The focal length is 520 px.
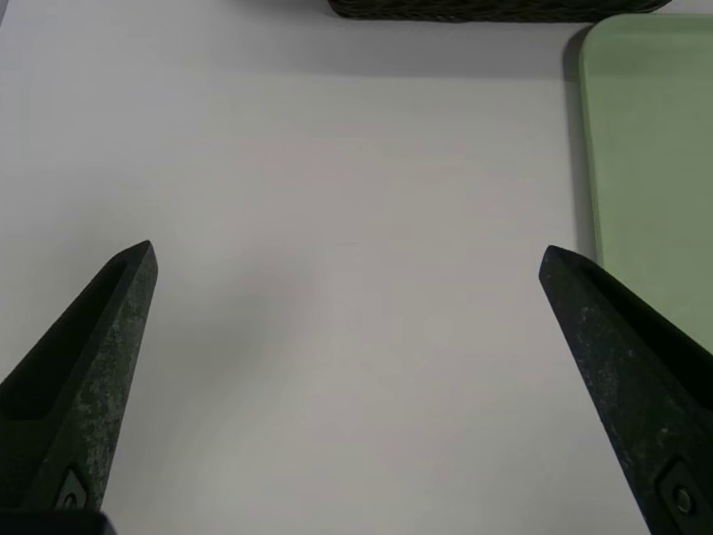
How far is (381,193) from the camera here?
0.34m

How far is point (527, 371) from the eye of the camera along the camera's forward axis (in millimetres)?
301

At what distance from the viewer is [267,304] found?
31.2 cm

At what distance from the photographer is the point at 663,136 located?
349mm

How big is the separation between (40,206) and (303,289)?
0.19 m

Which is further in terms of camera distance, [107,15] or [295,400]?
[107,15]

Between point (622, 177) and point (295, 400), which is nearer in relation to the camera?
point (295, 400)

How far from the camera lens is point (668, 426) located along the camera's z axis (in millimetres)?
83

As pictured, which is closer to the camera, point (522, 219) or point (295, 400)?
point (295, 400)

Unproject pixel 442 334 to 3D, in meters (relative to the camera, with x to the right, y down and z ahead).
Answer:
(0.050, 0.039, 0.308)

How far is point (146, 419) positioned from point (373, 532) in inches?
5.57

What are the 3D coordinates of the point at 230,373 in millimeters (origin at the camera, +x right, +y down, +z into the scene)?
(-75, 62, 298)

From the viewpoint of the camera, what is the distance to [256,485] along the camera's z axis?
279mm

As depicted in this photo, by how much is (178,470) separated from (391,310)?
15.2 cm

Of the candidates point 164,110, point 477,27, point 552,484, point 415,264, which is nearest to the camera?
point 552,484

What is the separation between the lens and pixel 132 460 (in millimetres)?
281

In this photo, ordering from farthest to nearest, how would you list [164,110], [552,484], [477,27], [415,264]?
1. [477,27]
2. [164,110]
3. [415,264]
4. [552,484]

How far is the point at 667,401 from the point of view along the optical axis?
8.4 centimetres

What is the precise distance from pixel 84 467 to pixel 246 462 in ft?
0.73

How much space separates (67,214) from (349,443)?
0.771ft

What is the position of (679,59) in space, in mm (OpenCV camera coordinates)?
(217, -140, 369)

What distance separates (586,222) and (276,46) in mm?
244

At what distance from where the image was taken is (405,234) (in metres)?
0.33
